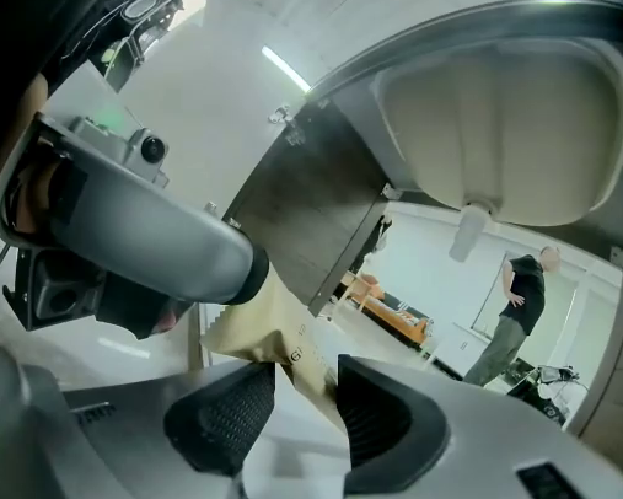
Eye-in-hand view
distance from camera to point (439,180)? 32.8 centimeters
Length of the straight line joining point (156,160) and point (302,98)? 43.7 centimeters
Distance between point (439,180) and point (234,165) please 42.5 centimeters
